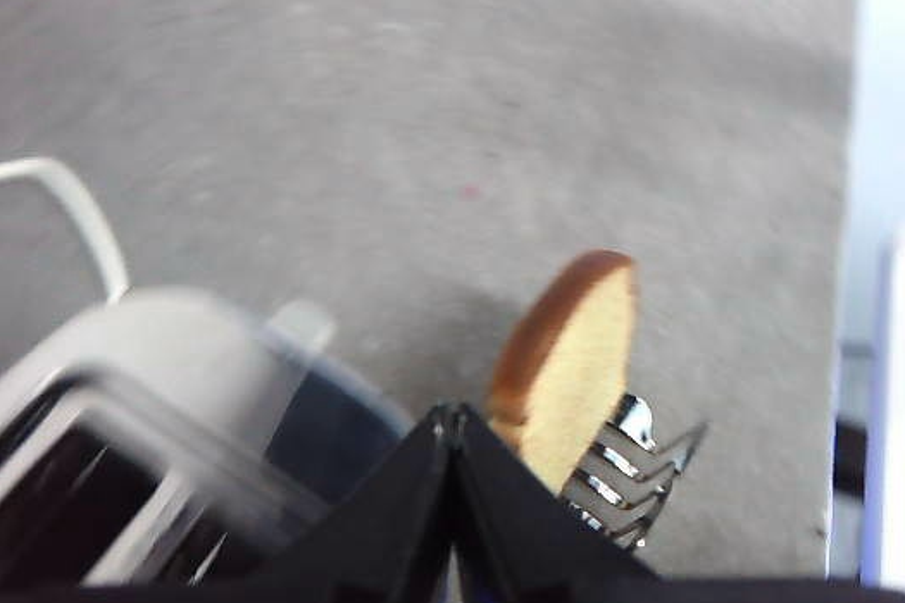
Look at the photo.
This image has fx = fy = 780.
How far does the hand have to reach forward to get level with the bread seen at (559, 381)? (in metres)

about 0.188 metres

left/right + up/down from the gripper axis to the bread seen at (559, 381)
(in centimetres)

right by 4.7 centimetres, then down by 9.3 centimetres

